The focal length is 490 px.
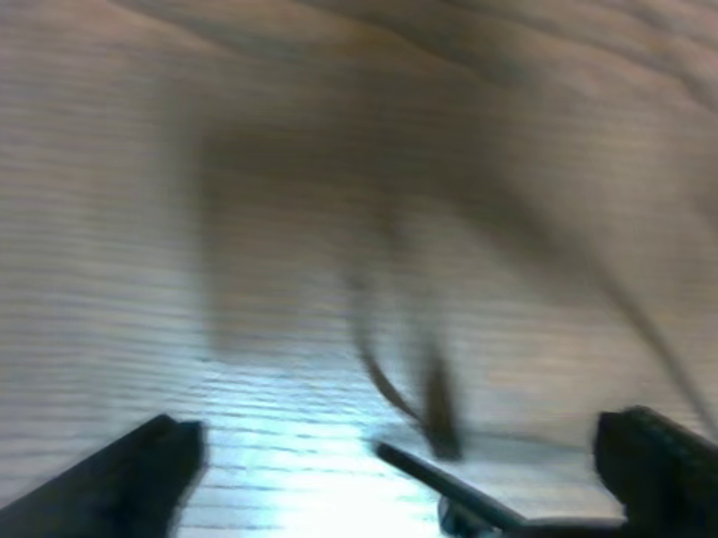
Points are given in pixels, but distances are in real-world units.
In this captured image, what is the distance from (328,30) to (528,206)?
90 mm

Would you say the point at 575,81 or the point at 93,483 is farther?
the point at 575,81

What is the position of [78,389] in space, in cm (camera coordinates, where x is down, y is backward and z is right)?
(3.9, -16.3, -9.0)

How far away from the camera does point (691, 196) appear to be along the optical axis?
6.76 inches

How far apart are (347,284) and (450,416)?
0.060 meters

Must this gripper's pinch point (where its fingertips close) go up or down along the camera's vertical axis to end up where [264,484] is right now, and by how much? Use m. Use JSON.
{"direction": "down", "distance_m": 0.040}

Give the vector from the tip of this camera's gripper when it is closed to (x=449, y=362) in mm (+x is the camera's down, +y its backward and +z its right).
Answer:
(-1, -75, 26)

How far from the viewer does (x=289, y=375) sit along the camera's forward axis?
0.167 m

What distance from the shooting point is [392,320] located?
16.8 cm

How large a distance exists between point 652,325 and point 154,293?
0.582ft

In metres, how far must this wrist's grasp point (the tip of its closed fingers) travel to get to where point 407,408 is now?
0.078

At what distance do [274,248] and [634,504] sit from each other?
0.401ft

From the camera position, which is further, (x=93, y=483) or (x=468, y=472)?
(x=468, y=472)

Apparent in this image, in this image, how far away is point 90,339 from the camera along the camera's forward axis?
162mm

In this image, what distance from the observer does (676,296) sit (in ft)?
0.571

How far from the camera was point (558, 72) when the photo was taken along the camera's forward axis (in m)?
0.165

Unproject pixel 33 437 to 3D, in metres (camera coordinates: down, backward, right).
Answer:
(0.054, -0.163, -0.104)

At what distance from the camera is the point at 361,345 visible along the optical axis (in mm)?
168

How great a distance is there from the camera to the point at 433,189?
16.6 centimetres

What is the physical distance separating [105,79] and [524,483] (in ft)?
0.650

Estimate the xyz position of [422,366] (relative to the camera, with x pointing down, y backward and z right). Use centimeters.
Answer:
(3.4, -17.0, 2.3)

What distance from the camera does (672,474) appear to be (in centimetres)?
6.9

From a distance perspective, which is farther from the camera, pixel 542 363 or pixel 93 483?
pixel 542 363

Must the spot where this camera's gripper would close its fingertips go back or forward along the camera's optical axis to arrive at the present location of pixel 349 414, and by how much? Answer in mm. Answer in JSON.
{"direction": "forward", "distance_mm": 74}

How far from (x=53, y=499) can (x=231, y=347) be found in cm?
10.1
